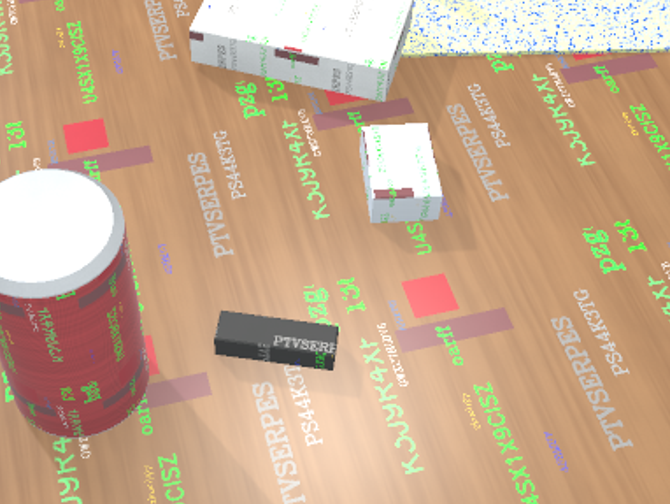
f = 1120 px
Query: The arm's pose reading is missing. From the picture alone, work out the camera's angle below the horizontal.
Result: 53°
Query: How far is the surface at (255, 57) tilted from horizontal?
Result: 90°
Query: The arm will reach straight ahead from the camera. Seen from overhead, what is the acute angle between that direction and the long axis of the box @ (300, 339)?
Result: 86°
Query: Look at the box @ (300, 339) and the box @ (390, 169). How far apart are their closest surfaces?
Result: 8 cm
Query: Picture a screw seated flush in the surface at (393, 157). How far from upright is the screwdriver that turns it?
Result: 0°
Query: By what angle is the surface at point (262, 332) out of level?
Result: 0°
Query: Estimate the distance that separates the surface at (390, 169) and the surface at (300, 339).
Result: 12 cm
